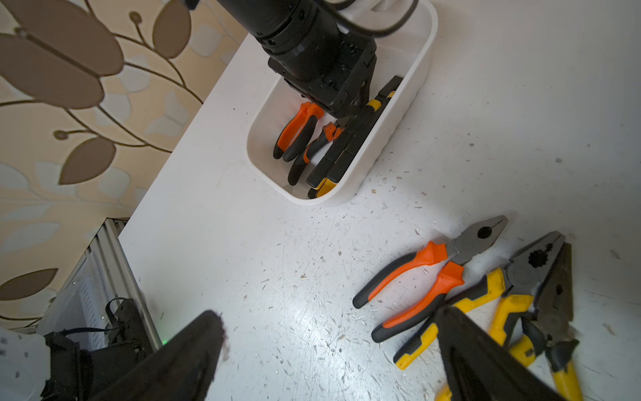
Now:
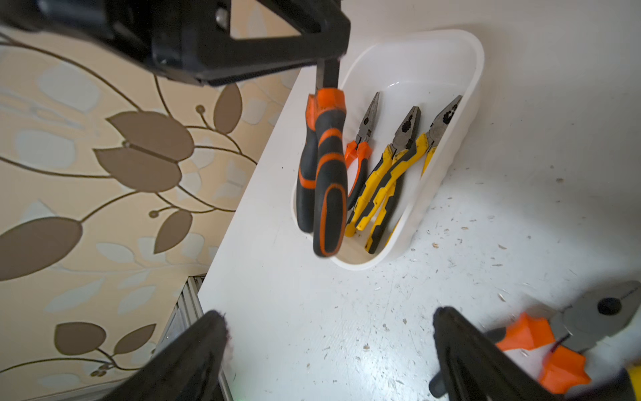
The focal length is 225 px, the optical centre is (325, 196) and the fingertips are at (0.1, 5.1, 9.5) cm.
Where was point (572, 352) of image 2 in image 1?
[456, 265]
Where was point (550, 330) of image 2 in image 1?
[445, 251]
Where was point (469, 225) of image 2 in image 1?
[402, 175]
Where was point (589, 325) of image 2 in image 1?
[470, 245]
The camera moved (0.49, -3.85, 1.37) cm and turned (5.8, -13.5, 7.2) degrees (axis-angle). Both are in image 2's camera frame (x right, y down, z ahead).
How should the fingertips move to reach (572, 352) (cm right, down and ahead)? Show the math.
Same point in image 1: (456, 265)
Lens distortion: small
With the camera's turn undone = (456, 265) rotated by (-5.8, 13.5, -7.2) degrees = (560, 283)
Disparity in y = 283 - 352 = -69 px
Pixels from centre = 283 - 196 = 87 px
Depth = (focal length · move down - pixels from centre · move ahead) / disparity = (225 · (-3.85) - 87 · 1.37) / (-69) = (-866.25 - 119.19) / (-69) = -985.44 / (-69) = 14.3 cm
Right of the camera ≈ 15.8 cm
Down from the camera ≈ 9.3 cm
From the fingertips = (right, down, depth) - fingertips = (15.8, 9.3, 14.3) - (0.1, 5.1, 9.5) = (15.7, 4.2, 4.8) cm
Between the fingers? no
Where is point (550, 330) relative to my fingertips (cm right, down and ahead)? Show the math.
Same point in image 1: (445, 251)
Lens distortion: small
With the camera's turn undone = (445, 251) rotated by (-5.8, 13.5, -7.2) degrees = (540, 266)
Disparity in y = 266 - 330 = -64 px
Pixels from centre = 266 - 196 = 70 px
Depth = (focal length · move down - pixels from centre · move ahead) / disparity = (225 · (-3.85) - 70 · 1.37) / (-64) = (-866.25 - 95.9) / (-64) = -962.15 / (-64) = 15.0 cm
Right of the camera ≈ 15.0 cm
Down from the camera ≈ 8.4 cm
From the fingertips = (right, down, depth) - fingertips = (15.0, 8.4, 15.0) - (0.1, 5.1, 9.5) = (14.9, 3.3, 5.5) cm
Between the fingers? no
